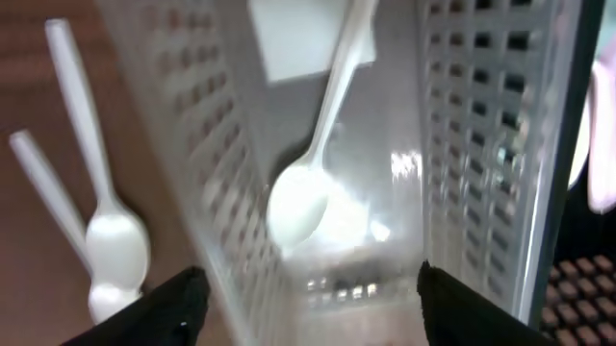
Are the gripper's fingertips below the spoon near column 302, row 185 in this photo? yes
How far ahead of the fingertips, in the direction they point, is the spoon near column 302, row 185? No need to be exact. 4in
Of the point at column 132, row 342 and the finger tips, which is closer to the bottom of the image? the point at column 132, row 342
